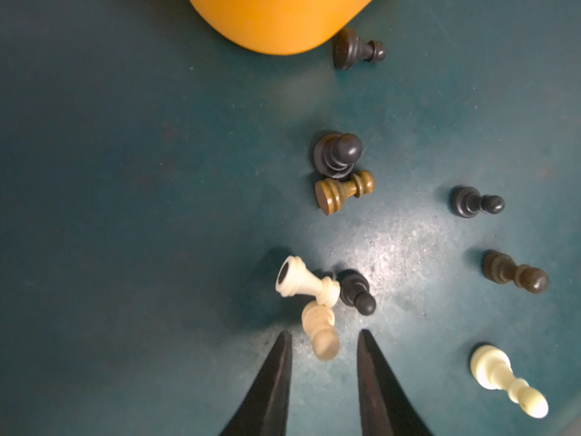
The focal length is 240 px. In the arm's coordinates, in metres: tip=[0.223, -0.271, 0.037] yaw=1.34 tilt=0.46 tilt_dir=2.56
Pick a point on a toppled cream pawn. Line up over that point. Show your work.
Toppled cream pawn: pixel (320, 331)
Where the gripper would land: (323, 347)
Offset right in the image: about -0.001 m
Offset up in the image: about 0.004 m
Image right, in the arm's axes = (cos(yaw), sin(yaw)) = (cos(1.34), sin(1.34)) = (0.229, 0.973)
Image up, in the arm's axes = (-sin(yaw), cos(yaw)) = (-0.973, 0.229)
Move = offset right * image right + offset up * image up = -0.001 * (0.229, 0.973) + 0.004 * (-0.973, 0.229) = (-0.004, 0.000) m
Target = tip + move = (0.223, -0.271) + (-0.004, 0.000) = (0.219, -0.271) m
Distance to move = sqrt((-0.004)^2 + 0.000^2) = 0.004 m
Lined up already (within 0.02 m)? 0.004 < 0.02, so yes
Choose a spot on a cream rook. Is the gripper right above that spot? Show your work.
Cream rook: pixel (304, 281)
Where the gripper would land: (323, 347)
Offset right in the image: about -0.006 m
Offset up in the image: about 0.022 m
Image right, in the arm's axes = (cos(yaw), sin(yaw)) = (cos(1.34), sin(1.34)) = (0.229, 0.973)
Image up, in the arm's axes = (-sin(yaw), cos(yaw)) = (-0.973, 0.229)
Move = offset right * image right + offset up * image up = -0.006 * (0.229, 0.973) + 0.022 * (-0.973, 0.229) = (-0.023, -0.001) m
Target = tip + move = (0.223, -0.271) + (-0.023, -0.001) = (0.200, -0.272) m
Distance to move = sqrt((-0.023)^2 + (-0.001)^2) = 0.023 m
Lined up (within 0.02 m)? 0.023 >= 0.02, so no
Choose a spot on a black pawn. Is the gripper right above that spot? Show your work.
Black pawn: pixel (357, 293)
Where the gripper would land: (323, 347)
Offset right in the image: about 0.018 m
Offset up in the image: about 0.016 m
Image right, in the arm's axes = (cos(yaw), sin(yaw)) = (cos(1.34), sin(1.34)) = (0.229, 0.973)
Image up, in the arm's axes = (-sin(yaw), cos(yaw)) = (-0.973, 0.229)
Move = offset right * image right + offset up * image up = 0.018 * (0.229, 0.973) + 0.016 * (-0.973, 0.229) = (-0.011, 0.021) m
Target = tip + move = (0.223, -0.271) + (-0.011, 0.021) = (0.212, -0.250) m
Distance to move = sqrt((-0.011)^2 + 0.021^2) = 0.024 m
Lined up (within 0.02 m)? 0.024 >= 0.02, so no
